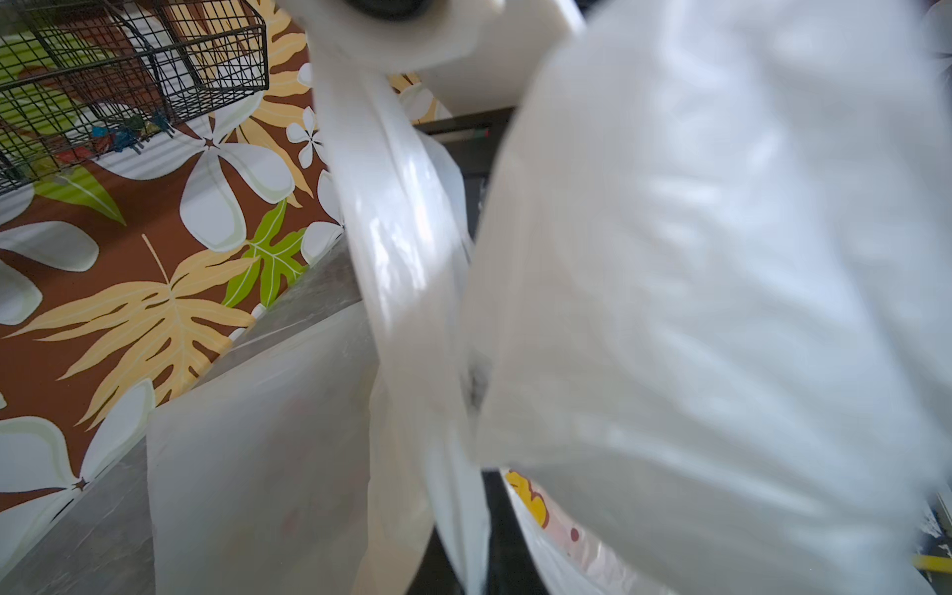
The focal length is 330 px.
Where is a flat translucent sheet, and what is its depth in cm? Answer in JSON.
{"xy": [258, 437], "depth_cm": 35.7}
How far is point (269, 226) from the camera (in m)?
0.552
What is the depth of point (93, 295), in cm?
37.1
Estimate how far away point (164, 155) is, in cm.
41.2
